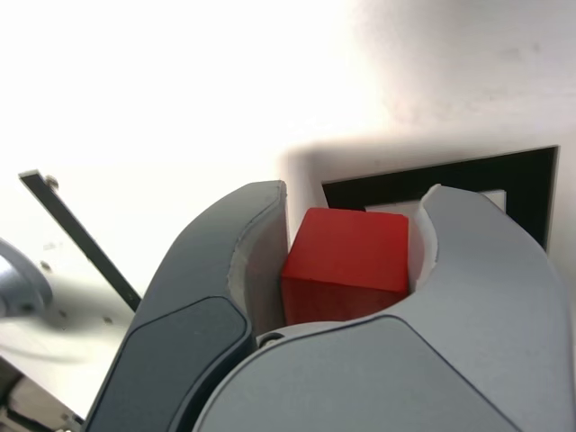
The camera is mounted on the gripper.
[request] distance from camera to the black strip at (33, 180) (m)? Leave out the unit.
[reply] 0.223
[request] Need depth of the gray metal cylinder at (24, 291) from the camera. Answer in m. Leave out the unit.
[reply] 0.285
